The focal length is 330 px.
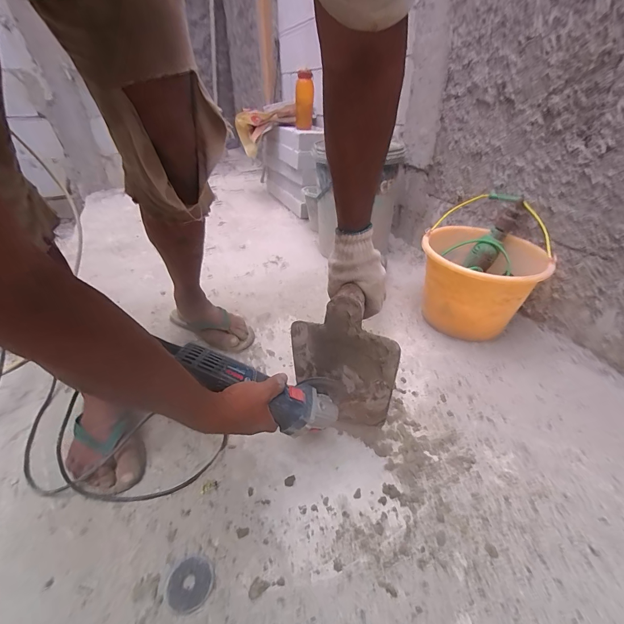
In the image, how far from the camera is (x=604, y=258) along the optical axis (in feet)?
2.244

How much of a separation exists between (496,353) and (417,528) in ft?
1.560

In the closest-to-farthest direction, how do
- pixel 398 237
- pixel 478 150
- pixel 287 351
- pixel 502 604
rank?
pixel 502 604 → pixel 287 351 → pixel 478 150 → pixel 398 237

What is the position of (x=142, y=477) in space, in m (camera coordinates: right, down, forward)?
(-0.281, 0.274, 0.550)

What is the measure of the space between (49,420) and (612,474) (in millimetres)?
1001

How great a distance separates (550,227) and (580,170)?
0.125 m

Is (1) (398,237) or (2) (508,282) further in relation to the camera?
(1) (398,237)

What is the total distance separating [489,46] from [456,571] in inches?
43.83

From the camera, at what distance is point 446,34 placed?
0.944 metres

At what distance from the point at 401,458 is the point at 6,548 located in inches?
23.52

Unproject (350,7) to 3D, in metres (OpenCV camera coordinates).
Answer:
(0.034, -0.267, 0.292)

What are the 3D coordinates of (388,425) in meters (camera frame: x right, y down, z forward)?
(0.141, 0.210, 0.614)

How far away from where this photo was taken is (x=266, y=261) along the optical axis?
48.08 inches

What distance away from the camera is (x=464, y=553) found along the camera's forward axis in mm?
450

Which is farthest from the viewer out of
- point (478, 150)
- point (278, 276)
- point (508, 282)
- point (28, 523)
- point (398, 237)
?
point (398, 237)

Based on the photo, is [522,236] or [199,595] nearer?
[199,595]

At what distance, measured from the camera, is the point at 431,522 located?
482 millimetres

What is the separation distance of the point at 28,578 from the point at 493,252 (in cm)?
105.0

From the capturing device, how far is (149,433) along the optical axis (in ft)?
2.027

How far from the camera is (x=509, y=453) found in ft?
1.857

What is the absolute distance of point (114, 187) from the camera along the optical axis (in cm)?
201.2

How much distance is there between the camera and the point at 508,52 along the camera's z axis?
0.793 m

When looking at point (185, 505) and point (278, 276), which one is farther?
point (278, 276)
